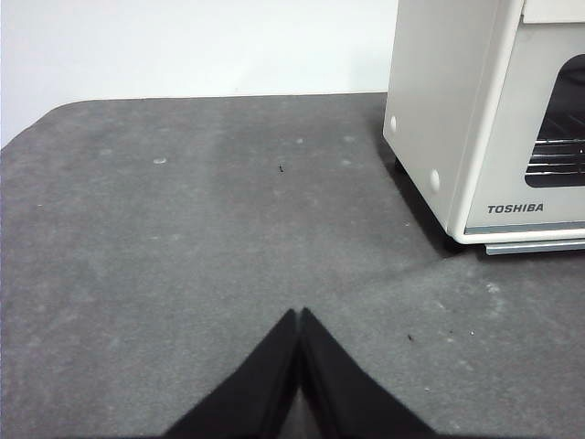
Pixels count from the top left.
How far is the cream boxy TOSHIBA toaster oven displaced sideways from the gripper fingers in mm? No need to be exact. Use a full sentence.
To line the gripper up with the cream boxy TOSHIBA toaster oven, it needs to move 114 mm right.
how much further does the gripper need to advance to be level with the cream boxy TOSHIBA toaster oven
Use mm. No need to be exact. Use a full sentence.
The forward offset of the cream boxy TOSHIBA toaster oven from the gripper's fingertips along the gripper's axis is 158 mm.
